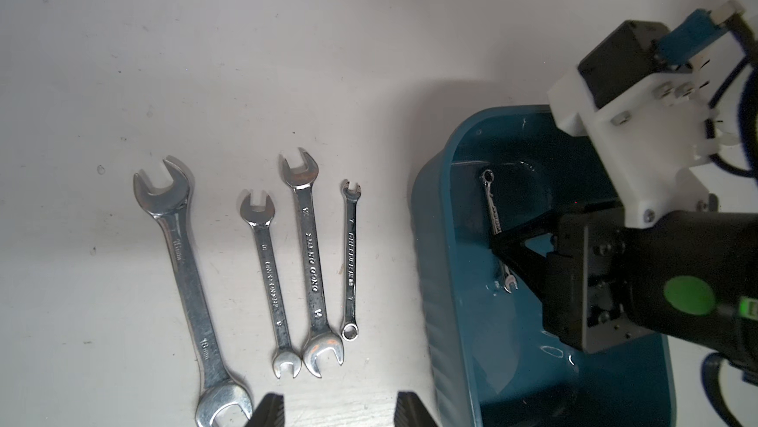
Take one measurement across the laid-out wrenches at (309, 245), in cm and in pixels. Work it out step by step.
Real span ≈ 14.3 cm
Opposite edges: (299, 148), (322, 353)
Span in the image = sqrt((322 - 299)^2 + (353 - 148)^2) = 206 px
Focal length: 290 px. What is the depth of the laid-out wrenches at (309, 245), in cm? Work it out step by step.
Distance from the camera = focal length * real span / span in the image = 290 * 14.3 / 206 = 20.1 cm
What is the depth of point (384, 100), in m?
0.240
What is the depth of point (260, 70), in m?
0.217
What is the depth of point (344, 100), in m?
0.231
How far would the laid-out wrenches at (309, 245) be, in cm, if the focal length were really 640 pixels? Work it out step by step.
Distance from the camera = focal length * real span / span in the image = 640 * 14.3 / 206 = 44.4 cm
